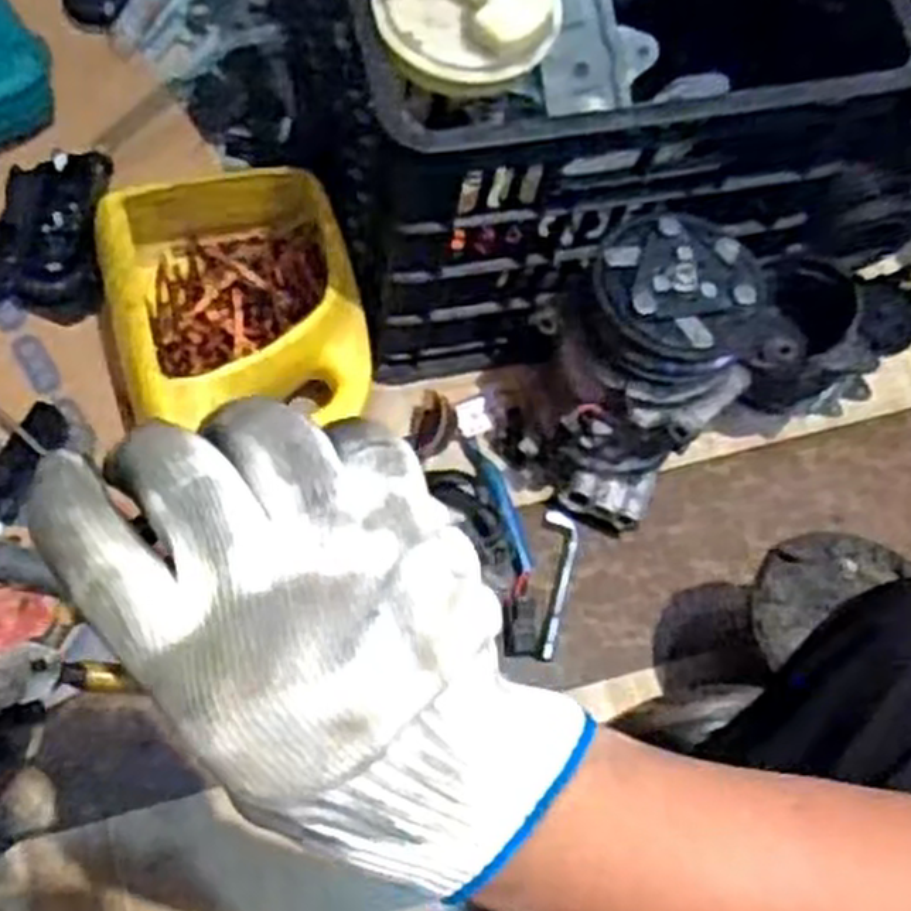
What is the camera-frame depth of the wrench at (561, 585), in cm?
85.8
